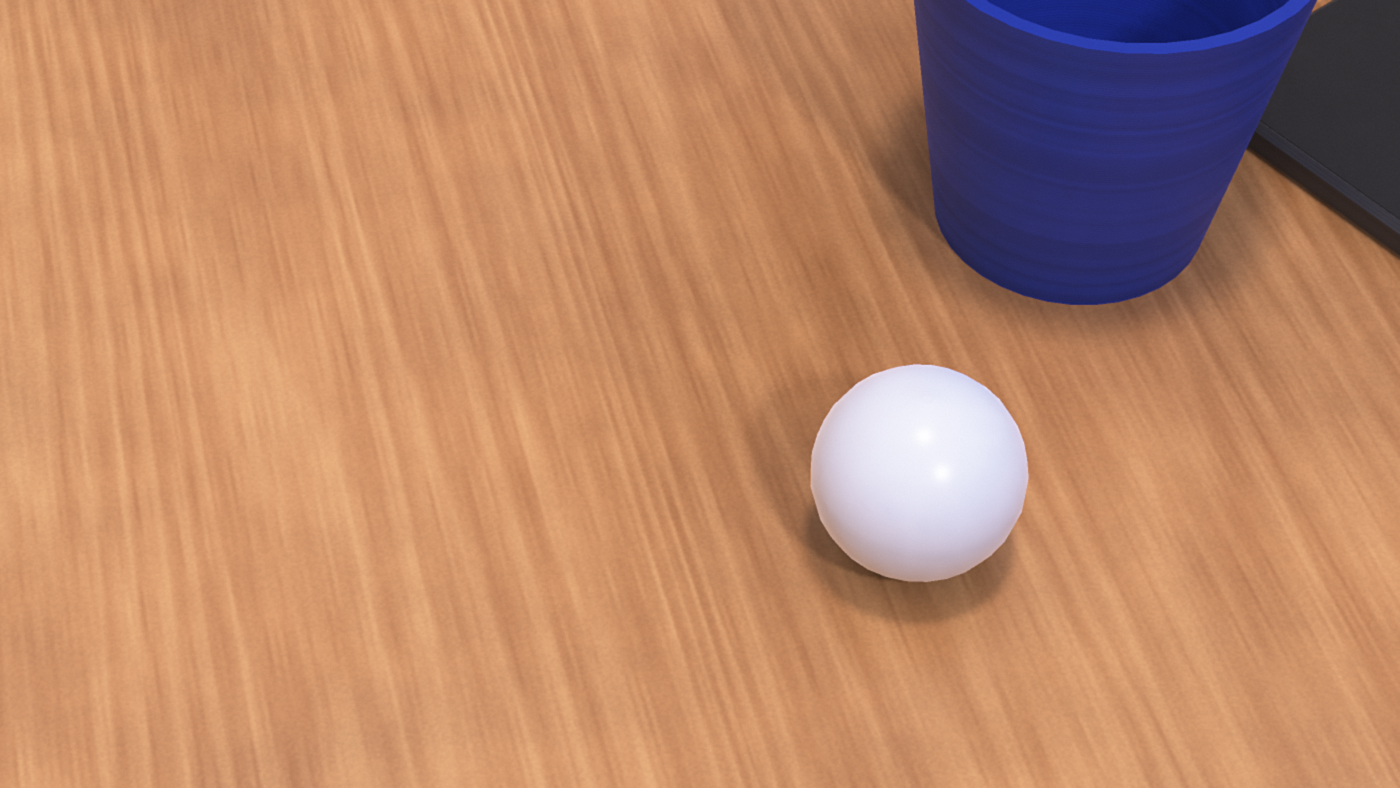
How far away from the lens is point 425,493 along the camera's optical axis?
0.474 metres

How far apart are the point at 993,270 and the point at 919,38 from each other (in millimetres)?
53

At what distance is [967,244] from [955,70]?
0.166 ft

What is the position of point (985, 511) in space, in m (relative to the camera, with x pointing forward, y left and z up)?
(0.437, -0.051, -0.021)

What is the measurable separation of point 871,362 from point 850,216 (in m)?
0.043

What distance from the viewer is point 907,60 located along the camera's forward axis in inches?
22.16

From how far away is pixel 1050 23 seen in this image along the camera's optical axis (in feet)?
1.739

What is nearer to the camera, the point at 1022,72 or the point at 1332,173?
the point at 1022,72

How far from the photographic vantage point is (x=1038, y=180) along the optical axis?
18.92 inches

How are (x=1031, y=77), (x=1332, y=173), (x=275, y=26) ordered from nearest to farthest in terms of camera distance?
1. (x=1031, y=77)
2. (x=1332, y=173)
3. (x=275, y=26)

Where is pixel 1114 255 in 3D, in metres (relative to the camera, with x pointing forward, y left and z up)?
(0.497, -0.083, 0.028)

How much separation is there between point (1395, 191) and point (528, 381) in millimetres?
189

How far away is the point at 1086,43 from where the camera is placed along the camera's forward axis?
0.447 meters

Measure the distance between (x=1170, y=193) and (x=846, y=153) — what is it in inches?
3.33

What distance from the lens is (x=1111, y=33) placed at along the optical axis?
1.740 feet

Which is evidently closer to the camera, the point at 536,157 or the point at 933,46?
the point at 933,46

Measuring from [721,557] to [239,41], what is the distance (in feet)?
0.607

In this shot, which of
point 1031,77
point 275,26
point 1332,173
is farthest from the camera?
point 275,26

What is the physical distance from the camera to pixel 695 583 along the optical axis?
0.460 m

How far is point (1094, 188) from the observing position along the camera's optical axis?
1.569 ft

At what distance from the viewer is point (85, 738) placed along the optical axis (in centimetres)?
43.4

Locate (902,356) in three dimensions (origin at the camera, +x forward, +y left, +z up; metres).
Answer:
(0.500, -0.041, 0.008)
